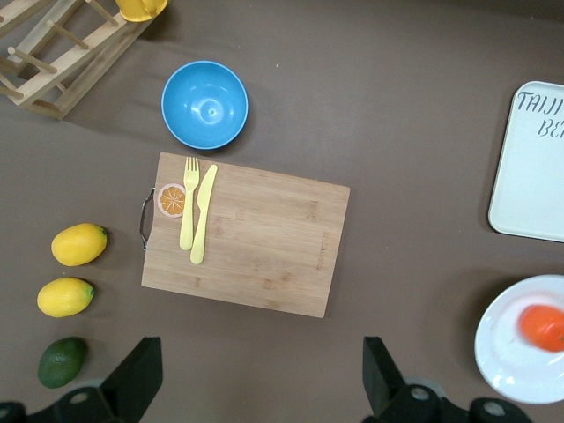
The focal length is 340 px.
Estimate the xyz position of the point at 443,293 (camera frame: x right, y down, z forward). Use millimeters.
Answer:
(292, 145, 624)

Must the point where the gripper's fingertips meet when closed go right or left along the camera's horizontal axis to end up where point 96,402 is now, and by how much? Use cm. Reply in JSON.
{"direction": "left", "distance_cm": 4.6}

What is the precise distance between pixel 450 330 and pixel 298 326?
28.5 centimetres

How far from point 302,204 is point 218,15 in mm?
348

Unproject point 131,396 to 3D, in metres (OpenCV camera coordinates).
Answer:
(-0.055, 0.065, 0.122)

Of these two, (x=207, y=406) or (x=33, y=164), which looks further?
(x=207, y=406)

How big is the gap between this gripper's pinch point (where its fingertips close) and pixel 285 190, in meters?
0.434

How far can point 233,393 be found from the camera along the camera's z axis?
0.637 metres

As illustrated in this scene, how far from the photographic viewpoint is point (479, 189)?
60.5 centimetres

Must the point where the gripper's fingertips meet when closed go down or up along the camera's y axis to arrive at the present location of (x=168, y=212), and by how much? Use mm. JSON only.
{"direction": "up", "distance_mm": 66}

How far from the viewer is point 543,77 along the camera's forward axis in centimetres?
58.6

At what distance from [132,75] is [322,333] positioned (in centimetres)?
56.2

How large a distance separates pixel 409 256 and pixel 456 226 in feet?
0.329

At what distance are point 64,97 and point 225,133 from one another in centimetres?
27.1

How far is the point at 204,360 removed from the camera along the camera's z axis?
2.064 feet

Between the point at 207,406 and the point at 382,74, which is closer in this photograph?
the point at 382,74

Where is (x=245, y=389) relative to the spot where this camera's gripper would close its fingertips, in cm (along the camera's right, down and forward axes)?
(-6.4, 26.6, 47.2)

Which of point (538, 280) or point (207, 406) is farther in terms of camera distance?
point (207, 406)

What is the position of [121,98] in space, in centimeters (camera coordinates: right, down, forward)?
(-27.9, -19.9, 57.8)

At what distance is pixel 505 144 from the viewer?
593 millimetres

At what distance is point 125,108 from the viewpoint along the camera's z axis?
1.902 feet

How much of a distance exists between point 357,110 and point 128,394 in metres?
0.557

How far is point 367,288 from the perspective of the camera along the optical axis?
2.034ft

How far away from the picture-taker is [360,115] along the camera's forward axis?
0.587 metres

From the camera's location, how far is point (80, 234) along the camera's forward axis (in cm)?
55.3
